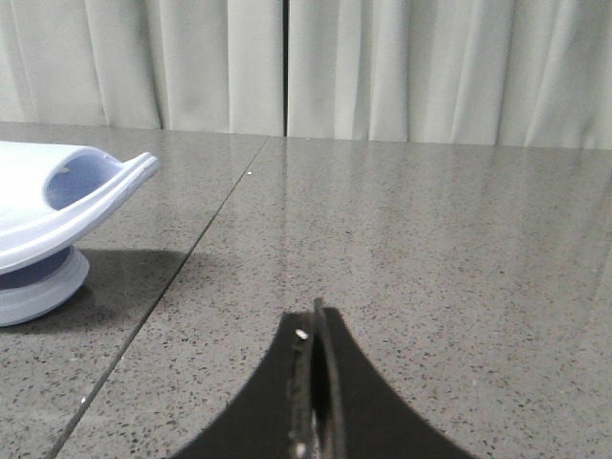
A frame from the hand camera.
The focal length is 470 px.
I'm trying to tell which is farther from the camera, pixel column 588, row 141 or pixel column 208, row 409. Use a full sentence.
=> Between pixel column 588, row 141 and pixel column 208, row 409, the object deeper in the scene is pixel column 588, row 141.
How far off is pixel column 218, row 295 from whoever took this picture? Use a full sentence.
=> From the lens, pixel column 218, row 295 is about 12.3 in away.
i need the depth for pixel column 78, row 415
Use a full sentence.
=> The distance from the camera to pixel column 78, row 415 is 8.6 in.
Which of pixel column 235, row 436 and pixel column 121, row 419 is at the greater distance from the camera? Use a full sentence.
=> Between pixel column 235, row 436 and pixel column 121, row 419, the greater distance from the camera belongs to pixel column 121, row 419.
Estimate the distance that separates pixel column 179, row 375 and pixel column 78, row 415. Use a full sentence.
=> Pixel column 78, row 415 lies at a distance from pixel column 179, row 375 of about 1.9 in.
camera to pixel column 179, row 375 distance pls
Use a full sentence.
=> Along the camera's viewing axis, pixel column 179, row 375 is 9.6 in out.
